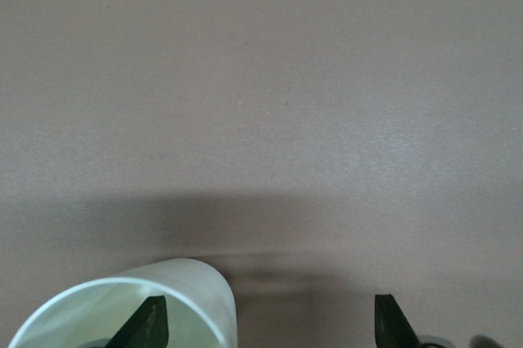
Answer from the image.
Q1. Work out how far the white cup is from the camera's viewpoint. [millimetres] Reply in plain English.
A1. I'd say 141 millimeters.

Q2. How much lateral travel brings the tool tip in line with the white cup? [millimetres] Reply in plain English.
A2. Estimate: 75 millimeters to the left.

